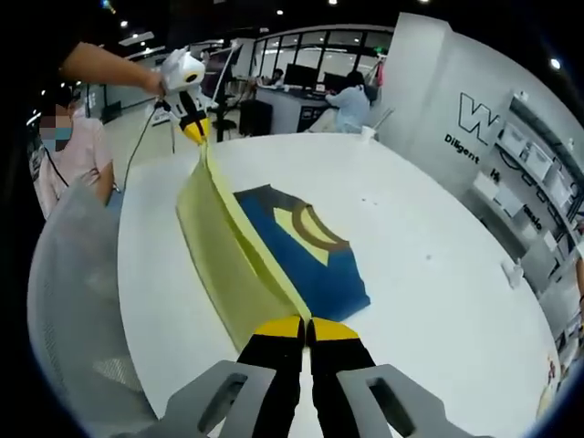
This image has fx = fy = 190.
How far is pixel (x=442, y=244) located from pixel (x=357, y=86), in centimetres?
~200.1 centimetres
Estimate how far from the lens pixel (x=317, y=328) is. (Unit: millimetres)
~93 millimetres
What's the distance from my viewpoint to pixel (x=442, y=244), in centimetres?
~44.0 centimetres
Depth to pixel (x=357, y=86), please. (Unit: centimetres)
~163.0 centimetres
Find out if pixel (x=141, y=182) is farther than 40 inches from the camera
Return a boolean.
false
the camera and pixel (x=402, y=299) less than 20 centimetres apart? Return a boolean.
false
